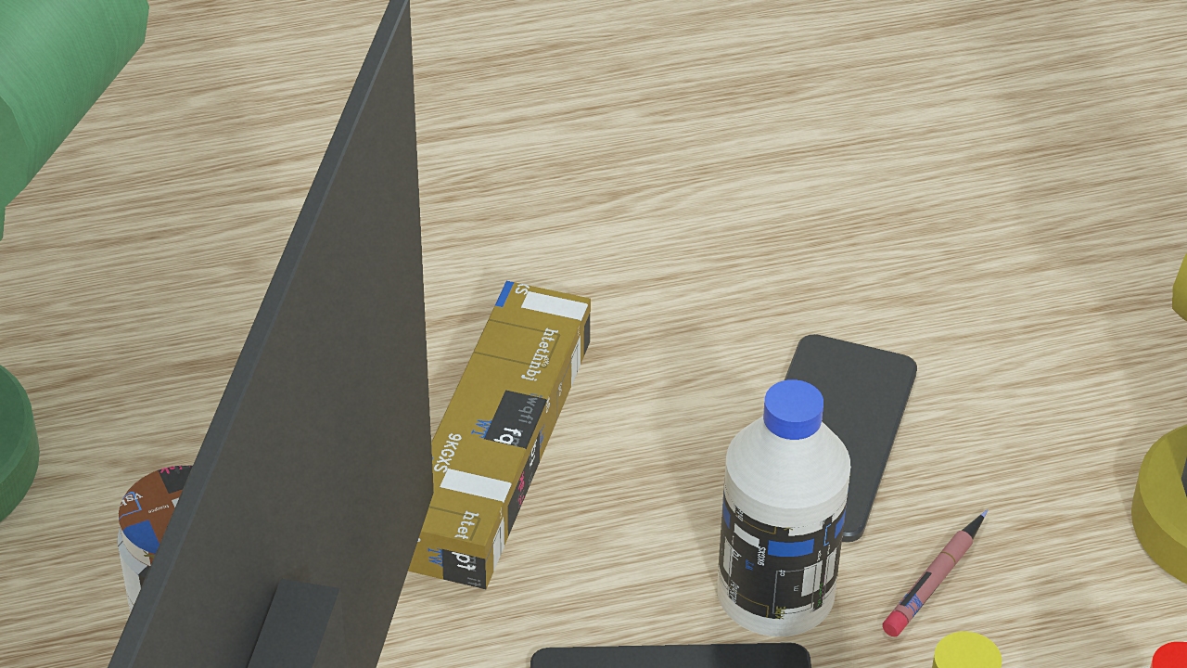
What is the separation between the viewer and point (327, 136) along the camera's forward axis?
5.480 feet

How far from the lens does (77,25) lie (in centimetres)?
117.0

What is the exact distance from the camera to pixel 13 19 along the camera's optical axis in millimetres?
1144

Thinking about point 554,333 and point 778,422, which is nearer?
point 778,422

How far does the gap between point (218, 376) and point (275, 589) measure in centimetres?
48.8

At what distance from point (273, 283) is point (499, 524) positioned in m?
0.430

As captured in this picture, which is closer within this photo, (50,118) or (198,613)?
(198,613)

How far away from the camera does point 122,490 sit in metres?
1.448

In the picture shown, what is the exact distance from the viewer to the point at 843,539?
1424 millimetres

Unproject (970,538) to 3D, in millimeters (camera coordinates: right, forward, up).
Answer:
(210, 1418, -114)

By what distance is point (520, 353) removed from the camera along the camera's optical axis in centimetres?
147.6

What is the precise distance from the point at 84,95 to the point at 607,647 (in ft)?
1.345

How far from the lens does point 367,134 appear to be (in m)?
1.084

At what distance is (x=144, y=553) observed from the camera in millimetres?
1228

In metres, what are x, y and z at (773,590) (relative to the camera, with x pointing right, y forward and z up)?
(0.096, 1.352, -0.136)

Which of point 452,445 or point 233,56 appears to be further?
point 233,56

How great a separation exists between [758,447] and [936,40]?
535 mm
